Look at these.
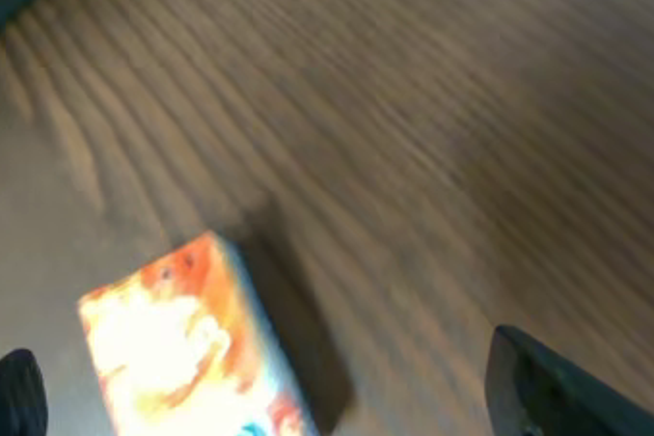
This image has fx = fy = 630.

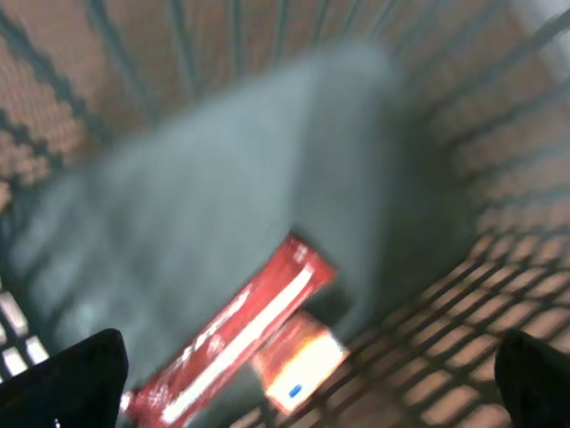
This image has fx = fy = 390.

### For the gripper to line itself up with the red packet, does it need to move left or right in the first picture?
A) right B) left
B

